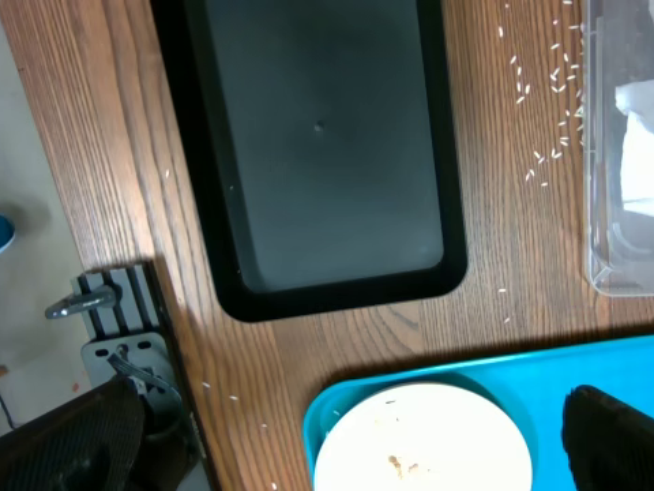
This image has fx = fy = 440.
Measured from the camera, the closer of the surface at (290, 197) and the surface at (49, 244) is the surface at (290, 197).
Along the camera's viewing axis, the surface at (42, 338) is 4 feet out.
The surface at (86, 300) sits 1 foot from the camera.
The distance separating the surface at (86, 300) and the surface at (49, 244) is roughly 3 feet.
